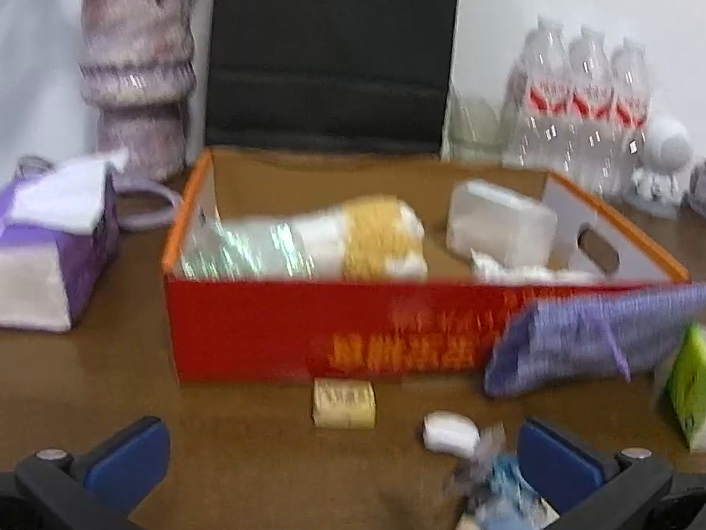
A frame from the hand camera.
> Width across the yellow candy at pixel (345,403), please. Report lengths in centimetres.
About 3.3 cm across.
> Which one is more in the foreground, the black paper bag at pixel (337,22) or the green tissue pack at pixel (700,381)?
The nearer one is the green tissue pack.
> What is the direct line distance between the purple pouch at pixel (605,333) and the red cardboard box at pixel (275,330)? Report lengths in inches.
My estimate is 6.8 in.
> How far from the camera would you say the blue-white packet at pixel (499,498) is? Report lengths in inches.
8.5 in or so.
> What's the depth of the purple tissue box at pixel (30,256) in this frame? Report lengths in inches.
Close to 11.7 in.
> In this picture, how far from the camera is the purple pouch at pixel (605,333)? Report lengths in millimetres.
It's 264 mm away.
